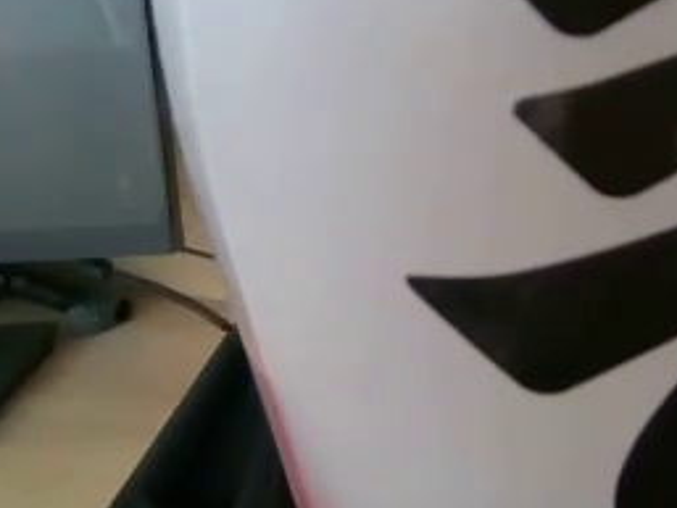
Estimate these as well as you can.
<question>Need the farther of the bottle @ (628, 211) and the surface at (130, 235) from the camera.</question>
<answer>the surface at (130, 235)</answer>
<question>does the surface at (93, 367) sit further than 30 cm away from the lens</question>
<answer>yes</answer>
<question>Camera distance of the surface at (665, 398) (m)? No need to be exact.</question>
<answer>0.06 m</answer>
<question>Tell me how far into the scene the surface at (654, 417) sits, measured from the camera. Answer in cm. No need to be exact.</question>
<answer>6 cm</answer>
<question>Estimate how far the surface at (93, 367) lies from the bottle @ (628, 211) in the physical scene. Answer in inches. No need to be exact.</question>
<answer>21 in</answer>
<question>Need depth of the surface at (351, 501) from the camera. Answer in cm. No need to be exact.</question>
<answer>7 cm</answer>
